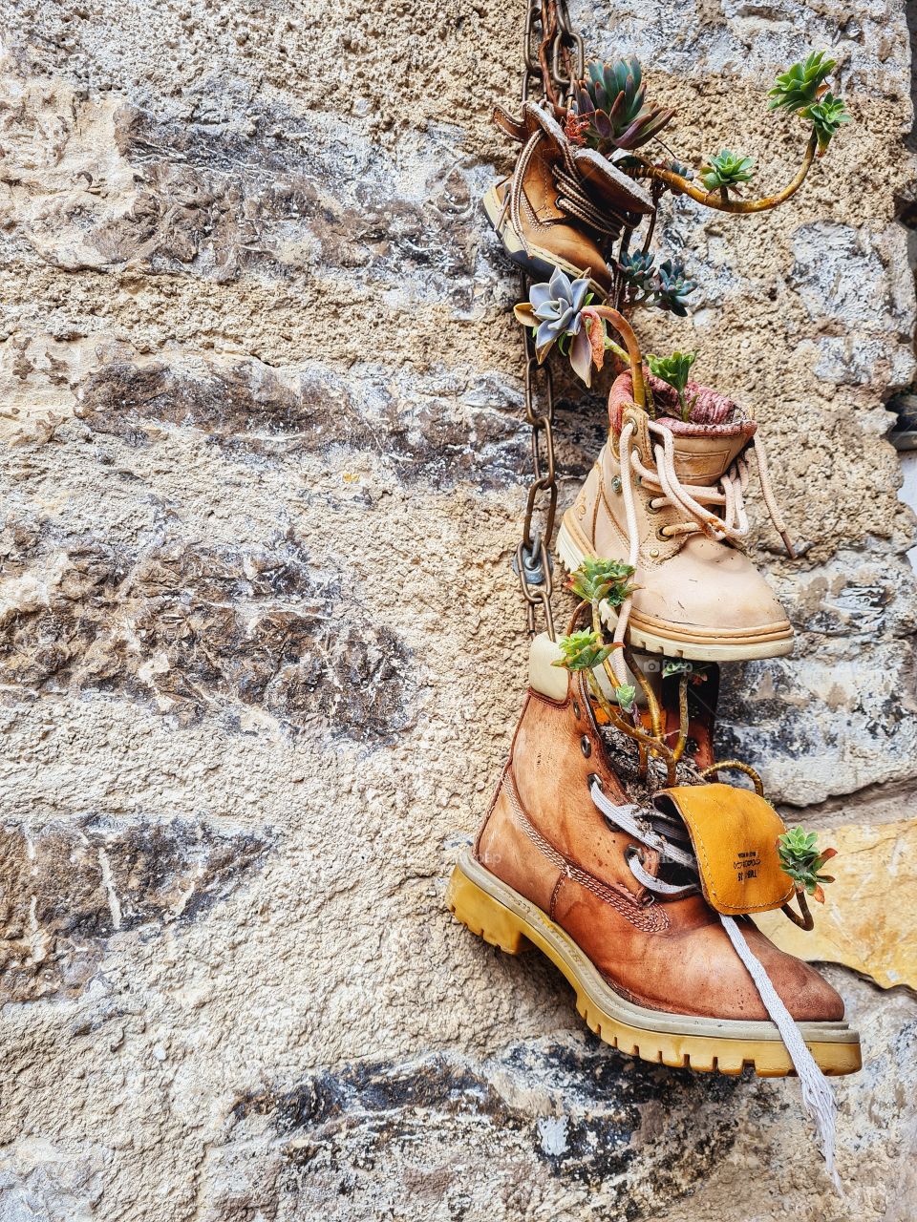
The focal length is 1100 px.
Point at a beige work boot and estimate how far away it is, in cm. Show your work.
Pixel: (680, 527)
Endpoints: (629, 375), (716, 662)
Size in the image = √((716 − 629)² + (662 − 375)²) = 300 px
Real size ≈ 18.5 cm
Distance from the camera = focal length × real size / size in the image = 1100 × 18.5 / 300 = 67.8 cm
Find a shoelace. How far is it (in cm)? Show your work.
Pixel: (681, 854)
Endpoints: (597, 781), (839, 1188)
Size in the image = √((839 − 597)² + (1188 − 781)²) = 474 px
Real size ≈ 27.5 cm
Distance from the camera = focal length × real size / size in the image = 1100 × 27.5 / 474 = 63.8 cm
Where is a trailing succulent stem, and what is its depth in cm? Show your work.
Pixel: (601, 653)
Endpoints: (581, 565), (669, 782)
Size in the image = √((669 − 581)² + (782 − 565)²) = 234 px
Real size ≈ 14.1 cm
Distance from the camera = focal length × real size / size in the image = 1100 × 14.1 / 234 = 66.3 cm
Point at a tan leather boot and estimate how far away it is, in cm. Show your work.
Pixel: (631, 906)
Endpoints: (506, 767), (829, 1092)
Size in the image = √((829 − 506)² + (1092 − 767)²) = 458 px
Real size ≈ 27.4 cm
Distance from the camera = focal length × real size / size in the image = 1100 × 27.4 / 458 = 65.8 cm
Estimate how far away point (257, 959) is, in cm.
68.4
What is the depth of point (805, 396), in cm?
84.4
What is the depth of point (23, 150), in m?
0.720
